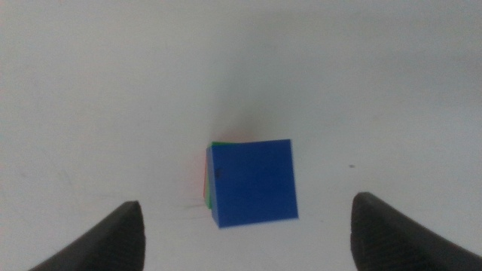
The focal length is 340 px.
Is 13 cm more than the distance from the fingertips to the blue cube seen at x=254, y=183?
Yep.
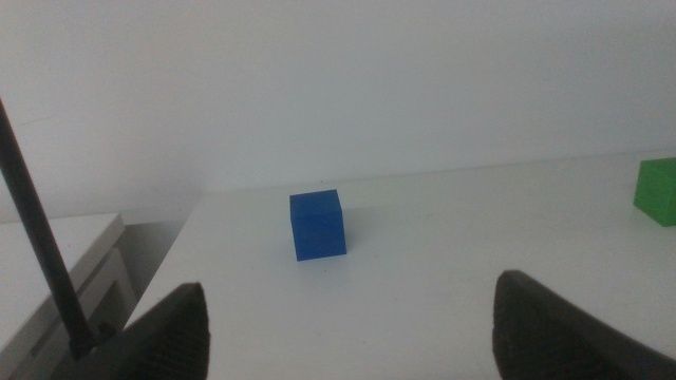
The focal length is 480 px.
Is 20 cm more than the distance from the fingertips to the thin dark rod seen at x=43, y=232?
Nope.
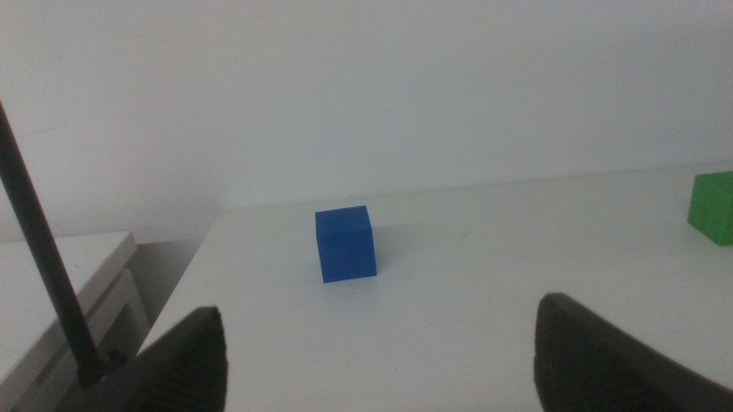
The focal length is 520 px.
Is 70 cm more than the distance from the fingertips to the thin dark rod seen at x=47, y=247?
Yep.
